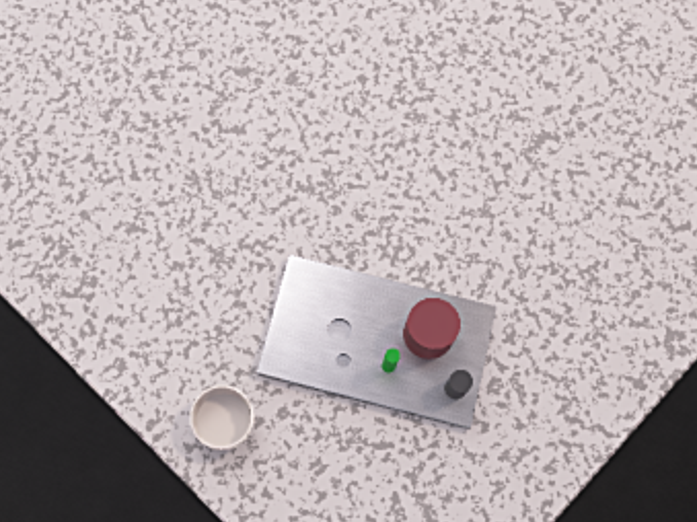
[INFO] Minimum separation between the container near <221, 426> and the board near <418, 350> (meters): 0.021 m
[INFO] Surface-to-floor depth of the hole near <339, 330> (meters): 0.006 m
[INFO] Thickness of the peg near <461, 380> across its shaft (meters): 0.017 m
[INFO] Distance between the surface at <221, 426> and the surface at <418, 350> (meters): 0.162 m
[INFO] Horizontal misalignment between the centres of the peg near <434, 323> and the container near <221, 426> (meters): 0.173 m
